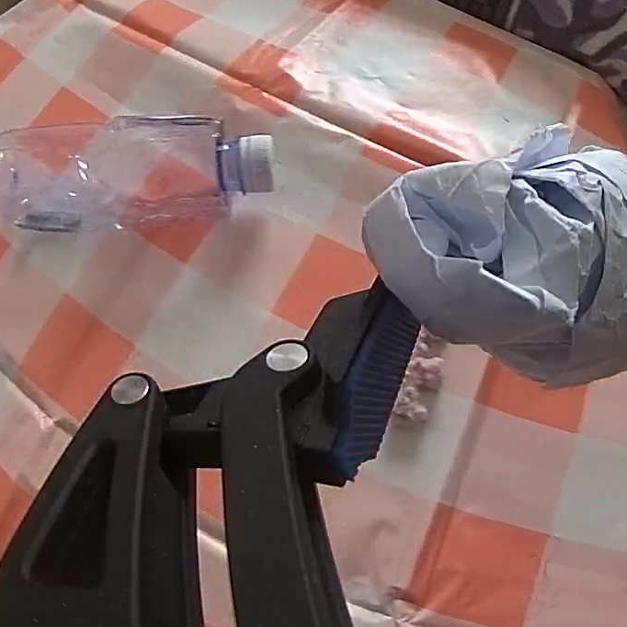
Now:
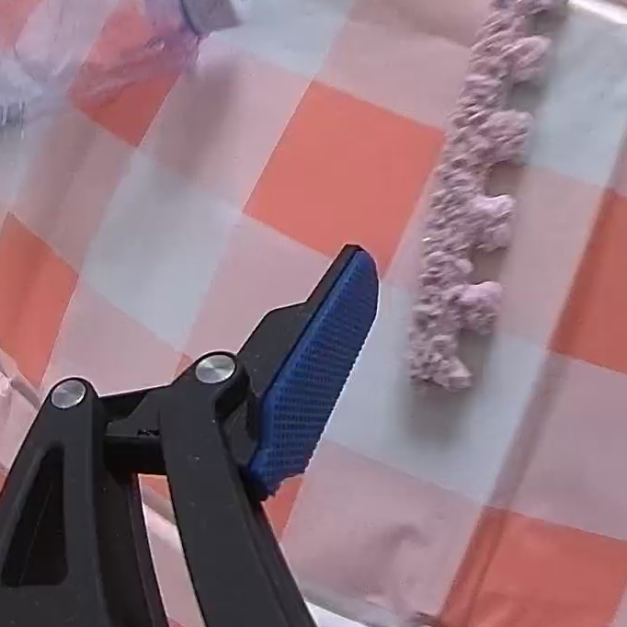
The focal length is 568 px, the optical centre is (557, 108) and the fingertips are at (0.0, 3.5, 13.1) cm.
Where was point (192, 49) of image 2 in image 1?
[229, 201]
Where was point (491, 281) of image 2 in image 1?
[437, 357]
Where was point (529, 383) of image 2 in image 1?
[462, 422]
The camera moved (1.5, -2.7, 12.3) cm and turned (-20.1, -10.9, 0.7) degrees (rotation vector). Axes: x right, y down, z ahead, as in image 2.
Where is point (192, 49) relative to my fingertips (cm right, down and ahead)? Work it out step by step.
Same point in image 1: (229, 201)
Lens distortion: large, but it mostly cancels out here
With the camera's turn undone = (229, 201) rotated by (20.1, 10.9, -0.7) degrees = (360, 3)
Parallax in x = 360 − 192 = 168 px
Pixels from centre = 360 − 557 = -197 px
Depth = (focal length × move right − pixels from centre × move ahead) / parallax = (568 × 1.5 − (-197) × 12.3) / 168 = (852 − (-2423.1)) / 168 = 3275.1 / 168 = 19.5 cm
Right of the camera ≈ -14.8 cm
Down from the camera ≈ -2.4 cm
From the fingertips = (right, down, depth) − fingertips = (-14.8, -2.4, 19.5) − (0.0, 3.5, 13.1) = (-14.8, -5.9, 6.4) cm
Is that point where the fingertips would close? no
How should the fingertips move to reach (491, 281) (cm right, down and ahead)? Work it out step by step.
Same point in image 1: (437, 357)
Lens distortion: too large to triangulate
Depth ≈ 16.9 cm
Right of the camera ≈ -2.0 cm
Down from the camera ≈ 5.4 cm
From the fingertips = (right, down, depth) − fingertips = (-2.0, 5.4, 16.9) − (0.0, 3.5, 13.1) = (-2.0, 1.9, 3.8) cm
Is that point where the fingertips would close? no
